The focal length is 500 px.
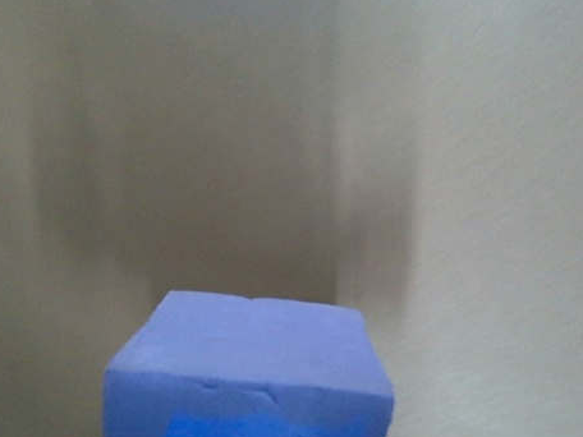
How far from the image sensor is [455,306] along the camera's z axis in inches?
7.19

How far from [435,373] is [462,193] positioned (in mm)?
69

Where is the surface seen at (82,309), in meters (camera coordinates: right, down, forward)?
(-0.087, 0.038, 0.202)

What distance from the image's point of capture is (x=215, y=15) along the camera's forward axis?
0.604ft

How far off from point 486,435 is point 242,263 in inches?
4.50

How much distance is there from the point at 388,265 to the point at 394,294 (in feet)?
0.038

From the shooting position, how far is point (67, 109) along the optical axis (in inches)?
7.67

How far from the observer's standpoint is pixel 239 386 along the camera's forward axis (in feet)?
0.333

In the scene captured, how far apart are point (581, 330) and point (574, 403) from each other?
0.028 m

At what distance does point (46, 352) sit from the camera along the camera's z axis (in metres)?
0.206

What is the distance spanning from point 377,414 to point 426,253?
0.090m

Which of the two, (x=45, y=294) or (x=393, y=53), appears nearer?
(x=393, y=53)

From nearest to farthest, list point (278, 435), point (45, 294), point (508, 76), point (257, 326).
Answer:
point (278, 435) < point (257, 326) < point (508, 76) < point (45, 294)

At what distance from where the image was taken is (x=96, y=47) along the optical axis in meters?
0.191

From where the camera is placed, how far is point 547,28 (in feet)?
0.559

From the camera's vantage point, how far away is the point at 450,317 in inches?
7.21

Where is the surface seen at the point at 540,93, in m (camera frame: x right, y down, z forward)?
(0.085, -0.042, 0.173)

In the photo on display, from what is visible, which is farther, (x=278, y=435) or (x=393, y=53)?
(x=393, y=53)

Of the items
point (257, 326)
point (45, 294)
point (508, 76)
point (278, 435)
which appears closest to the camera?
point (278, 435)

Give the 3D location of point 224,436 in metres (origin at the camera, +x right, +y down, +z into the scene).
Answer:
(-0.014, 0.046, 0.102)

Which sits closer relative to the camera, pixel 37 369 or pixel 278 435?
pixel 278 435

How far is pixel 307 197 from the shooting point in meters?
0.186

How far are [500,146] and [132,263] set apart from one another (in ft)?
0.477
